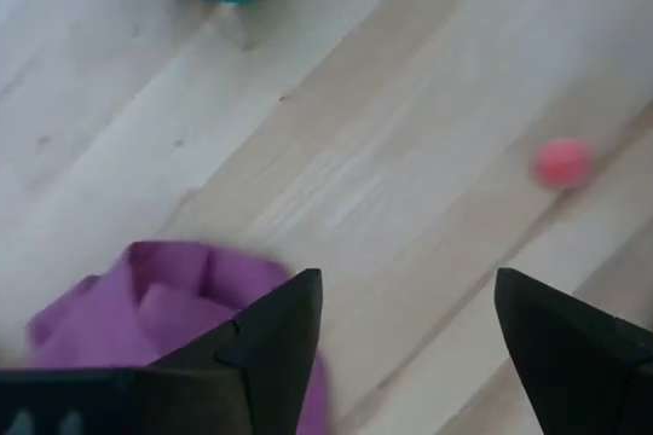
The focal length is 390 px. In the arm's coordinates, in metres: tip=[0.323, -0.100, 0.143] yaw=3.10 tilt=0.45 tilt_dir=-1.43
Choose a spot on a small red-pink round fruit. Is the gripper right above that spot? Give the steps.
Small red-pink round fruit: at (562, 161)
Where the gripper would land: (413, 272)
Error right in the image ≈ 0.090 m
Error up in the image ≈ 0.068 m
Image right, in the arm's axes = (cos(yaw), sin(yaw)) = (cos(3.10), sin(3.10)) = (-0.999, 0.042)
Image up, in the arm's axes = (-sin(yaw), cos(yaw)) = (-0.042, -0.999)
Move = error right · image right + error up · image up = 0.090 · (-0.999, 0.042) + 0.068 · (-0.042, -0.999) = (-0.093, -0.064) m
New position = tip + move = (0.323, -0.100) + (-0.093, -0.064) = (0.230, -0.164) m
Distance to move = √((-0.093)² + (-0.064)²) = 0.113 m
Lined up (within 0.02 m)? 0.113 ≥ 0.02, so no
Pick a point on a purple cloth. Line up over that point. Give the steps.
Purple cloth: at (175, 288)
Where the gripper would land: (413, 272)
Error right in the image ≈ -0.143 m
Error up in the image ≈ -0.009 m
Image right, in the arm's axes = (cos(yaw), sin(yaw)) = (cos(3.10), sin(3.10)) = (-0.999, 0.042)
Image up, in the arm's axes = (-sin(yaw), cos(yaw)) = (-0.042, -0.999)
Move = error right · image right + error up · image up = -0.143 · (-0.999, 0.042) + (-0.009) · (-0.042, -0.999) = (0.143, 0.003) m
New position = tip + move = (0.323, -0.100) + (0.143, 0.003) = (0.466, -0.097) m
Distance to move = √(0.143² + 0.003²) = 0.143 m
Lined up before the move (within 0.02 m)? 0.143 ≥ 0.02, so no
